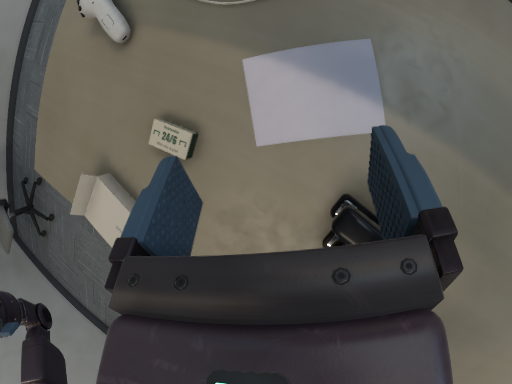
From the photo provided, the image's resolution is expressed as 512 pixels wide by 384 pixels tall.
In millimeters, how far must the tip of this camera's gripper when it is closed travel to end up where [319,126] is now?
164

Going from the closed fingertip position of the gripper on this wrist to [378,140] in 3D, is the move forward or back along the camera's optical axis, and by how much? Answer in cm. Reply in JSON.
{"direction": "back", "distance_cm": 3.1}

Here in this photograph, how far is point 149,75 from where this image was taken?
1.027ft

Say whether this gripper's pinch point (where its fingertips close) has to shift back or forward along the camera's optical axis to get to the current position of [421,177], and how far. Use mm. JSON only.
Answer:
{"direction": "back", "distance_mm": 50}

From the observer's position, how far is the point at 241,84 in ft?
0.931

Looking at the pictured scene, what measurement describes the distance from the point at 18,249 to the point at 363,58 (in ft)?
10.966

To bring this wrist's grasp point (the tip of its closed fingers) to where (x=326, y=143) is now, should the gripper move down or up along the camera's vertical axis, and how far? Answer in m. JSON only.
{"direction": "up", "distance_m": 0.042}

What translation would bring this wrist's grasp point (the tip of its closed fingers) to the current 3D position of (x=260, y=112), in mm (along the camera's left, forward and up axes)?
(5, 155, 78)

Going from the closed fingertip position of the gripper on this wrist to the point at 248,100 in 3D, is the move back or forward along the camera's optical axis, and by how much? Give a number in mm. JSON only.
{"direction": "forward", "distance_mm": 156}

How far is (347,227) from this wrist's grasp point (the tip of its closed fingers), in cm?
13.6

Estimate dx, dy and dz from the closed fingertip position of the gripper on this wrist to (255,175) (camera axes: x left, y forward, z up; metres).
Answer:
(0.011, 0.178, 0.008)

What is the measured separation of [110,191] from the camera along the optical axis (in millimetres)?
350

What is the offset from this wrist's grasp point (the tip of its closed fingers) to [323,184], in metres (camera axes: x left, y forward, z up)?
(-0.066, 0.158, -0.003)

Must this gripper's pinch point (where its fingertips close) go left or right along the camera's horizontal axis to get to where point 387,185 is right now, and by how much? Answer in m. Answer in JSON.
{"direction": "right", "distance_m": 0.043}

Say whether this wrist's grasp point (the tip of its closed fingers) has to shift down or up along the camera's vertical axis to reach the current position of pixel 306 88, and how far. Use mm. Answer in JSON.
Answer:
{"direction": "up", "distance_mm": 101}

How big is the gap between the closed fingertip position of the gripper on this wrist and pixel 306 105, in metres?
0.168

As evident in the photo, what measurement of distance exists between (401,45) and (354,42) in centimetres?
5.4

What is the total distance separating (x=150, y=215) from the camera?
10.1cm

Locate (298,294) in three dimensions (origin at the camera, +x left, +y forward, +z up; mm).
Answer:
(-10, 59, -25)

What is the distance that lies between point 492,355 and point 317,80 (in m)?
0.564
